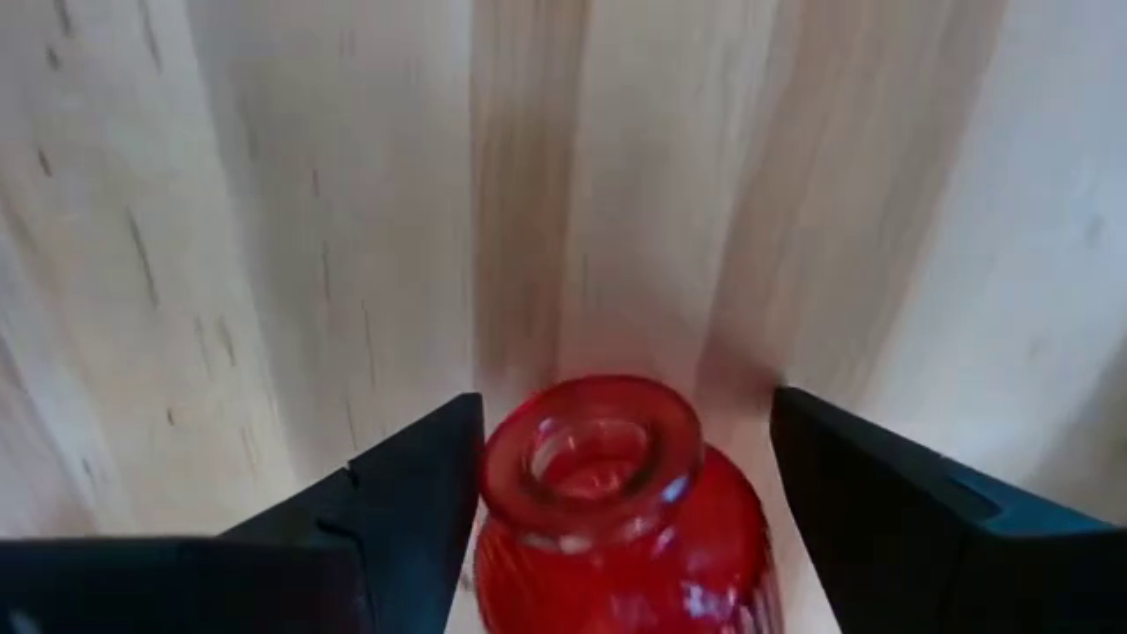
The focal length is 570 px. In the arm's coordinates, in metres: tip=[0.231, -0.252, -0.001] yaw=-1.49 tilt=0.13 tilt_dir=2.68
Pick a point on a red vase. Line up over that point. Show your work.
Red vase: at (624, 543)
Where the gripper would land: (629, 414)
Gap right in the picture ≈ 0.000 m
Gap up in the picture ≈ -0.004 m
Picture right, in the arm's axes = (cos(yaw), sin(yaw)) = (cos(-1.49), sin(-1.49)) = (0.081, -0.997)
Picture up, in the arm's axes = (-sin(yaw), cos(yaw)) = (0.997, 0.081)
Move = gap right * picture right + gap up * picture up = 0.000 * (0.081, -0.997) + (-0.004) * (0.997, 0.081) = (-0.004, 0.000) m
Goal = tip + move = (0.231, -0.252) + (-0.004, 0.000) = (0.227, -0.252) m
Distance to move = sqrt((-0.004)^2 + 0.000^2) = 0.004 m
Lined up to begin with (within 0.02 m)? 0.004 < 0.02, so yes
